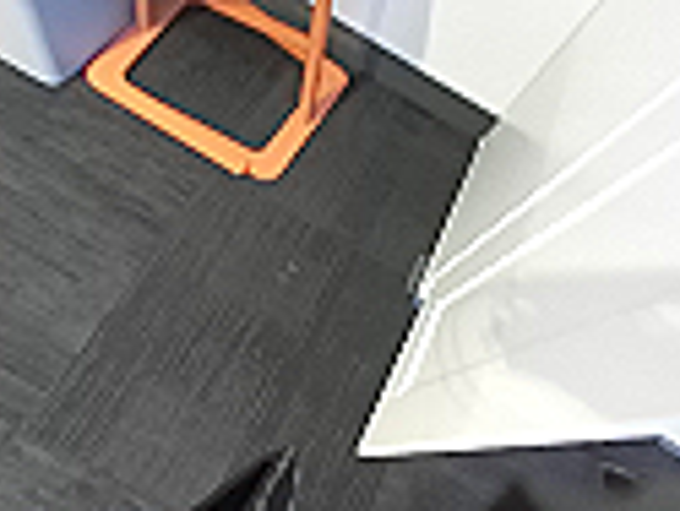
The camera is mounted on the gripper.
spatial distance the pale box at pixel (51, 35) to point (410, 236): 835 millimeters
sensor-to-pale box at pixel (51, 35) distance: 956 millimeters
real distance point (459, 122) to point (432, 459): 845 millimeters
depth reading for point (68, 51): 1016 millimeters
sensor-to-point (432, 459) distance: 982 millimeters
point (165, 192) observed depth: 1030 millimeters
